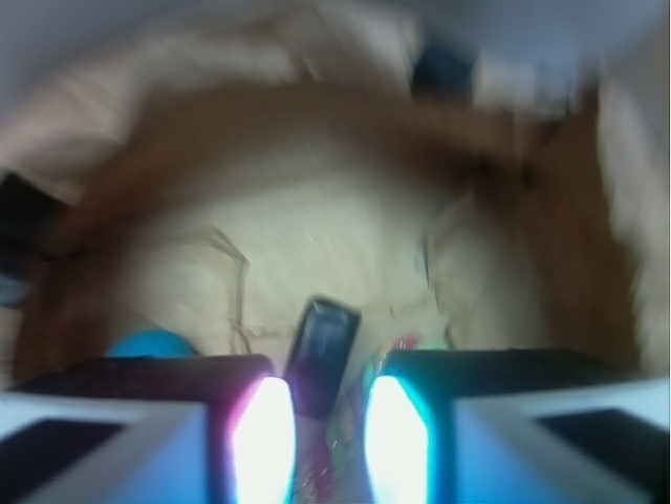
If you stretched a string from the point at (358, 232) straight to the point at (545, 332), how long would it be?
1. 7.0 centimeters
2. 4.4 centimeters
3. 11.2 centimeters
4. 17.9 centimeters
3.

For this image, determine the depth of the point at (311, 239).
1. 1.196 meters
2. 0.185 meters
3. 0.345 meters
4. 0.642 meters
2.

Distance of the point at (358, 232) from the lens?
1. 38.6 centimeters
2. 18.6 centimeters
2.

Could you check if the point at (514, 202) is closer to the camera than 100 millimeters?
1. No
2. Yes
1.

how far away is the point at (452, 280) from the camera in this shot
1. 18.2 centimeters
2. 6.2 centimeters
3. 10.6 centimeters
1.

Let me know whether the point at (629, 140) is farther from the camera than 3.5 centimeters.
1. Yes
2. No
1.

